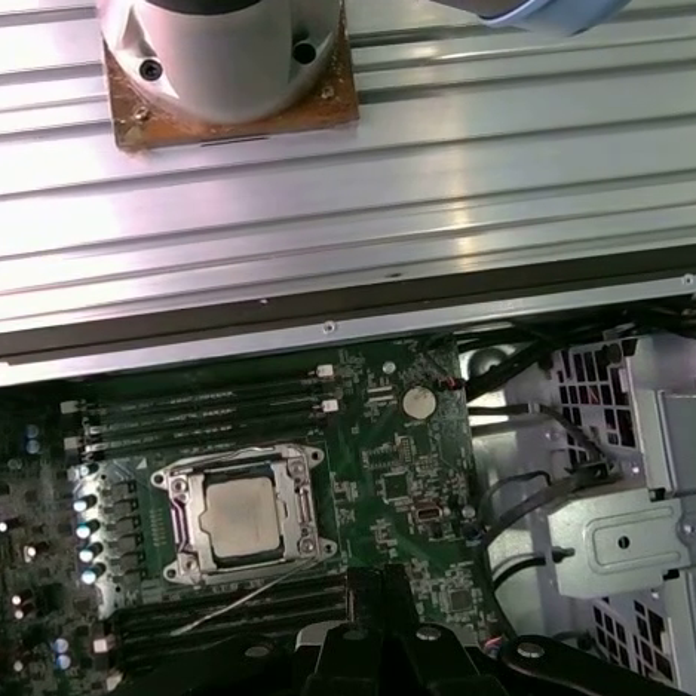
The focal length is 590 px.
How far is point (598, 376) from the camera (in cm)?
32.3
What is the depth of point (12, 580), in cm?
33.8
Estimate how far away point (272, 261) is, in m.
0.387
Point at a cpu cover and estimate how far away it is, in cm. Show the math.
Location: (297, 520)
Edges: (172, 523), (312, 503)
Span in the image = √((312 - 172)² + (523 - 503)²) = 141 px
True span ≈ 8.2 cm
Distance from the camera = focal length × true span / span in the image = 590 × 8.2 / 141 = 34.3 cm
